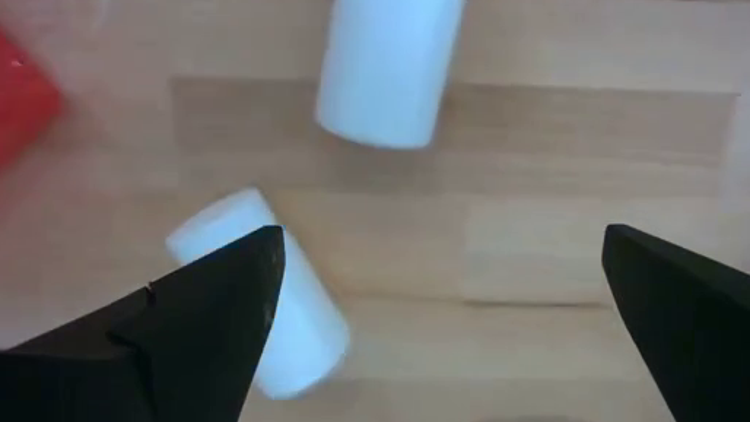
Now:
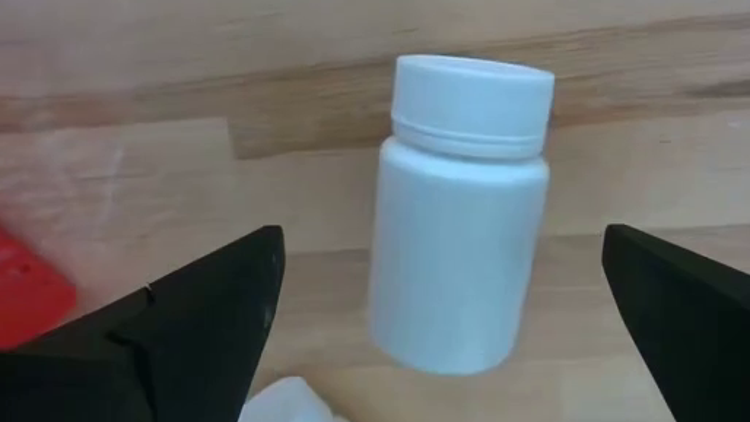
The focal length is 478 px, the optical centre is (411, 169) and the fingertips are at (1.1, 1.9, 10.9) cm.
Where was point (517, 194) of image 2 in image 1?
[441, 4]
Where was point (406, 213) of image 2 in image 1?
[357, 11]
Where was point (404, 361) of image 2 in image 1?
[348, 134]
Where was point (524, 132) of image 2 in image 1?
out of view
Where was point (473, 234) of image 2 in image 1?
[407, 30]
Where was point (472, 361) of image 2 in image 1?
[402, 136]
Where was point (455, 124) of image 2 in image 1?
out of view
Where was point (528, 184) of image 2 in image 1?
out of view
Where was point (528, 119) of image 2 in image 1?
out of view
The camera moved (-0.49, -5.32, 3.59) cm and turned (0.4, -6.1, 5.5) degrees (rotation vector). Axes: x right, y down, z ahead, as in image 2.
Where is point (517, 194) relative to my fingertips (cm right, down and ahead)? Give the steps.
Match in image 1: (441, 4)
Lens distortion: small
Without the rotation = (441, 4) rotated by (-0.4, 6.1, -5.5) degrees = (476, 1)
Disparity in y = 1 - 194 = -193 px
Pixels from centre = 1 - 169 = -168 px
Depth = (focal length * move down - pixels from centre * move ahead) / disparity = (478 * (-5.32) - (-168) * 3.59) / (-193) = (-2542.96 - (-603.12)) / (-193) = -1939.84 / (-193) = 10.1 cm
Right of the camera = (x - centre x) * depth / focal length = (517 - 411) * 10.1 / 478 = 2.2 cm
Down from the camera = (y - centre y) * depth / focal length = (194 - 169) * 10.1 / 478 = 0.5 cm
Offset = (right, down, depth) - fingertips = (2.2, 0.5, 10.1) - (1.1, 1.9, 10.9) = (1.1, -1.4, -0.8) cm
Would closing now pinch that exact spot? maybe
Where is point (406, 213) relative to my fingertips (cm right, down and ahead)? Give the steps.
Match in image 1: (357, 11)
Lens distortion: small
Without the rotation = (357, 11) rotated by (-0.4, 6.1, -5.5) degrees = (394, 19)
Disparity in y = 19 - 213 = -194 px
Pixels from centre = 19 - 169 = -150 px
Depth = (focal length * move down - pixels from centre * move ahead) / disparity = (478 * (-5.32) - (-150) * 3.59) / (-194) = (-2542.96 - (-538.5)) / (-194) = -2004.46 / (-194) = 10.3 cm
Right of the camera = (x - centre x) * depth / focal length = (406 - 411) * 10.3 / 478 = -0.1 cm
Down from the camera = (y - centre y) * depth / focal length = (213 - 169) * 10.3 / 478 = 0.9 cm
Offset = (right, down, depth) - fingertips = (-0.1, 0.9, 10.3) - (1.1, 1.9, 10.9) = (-1.2, -1.0, -0.6) cm
Would closing now pinch that exact spot? maybe
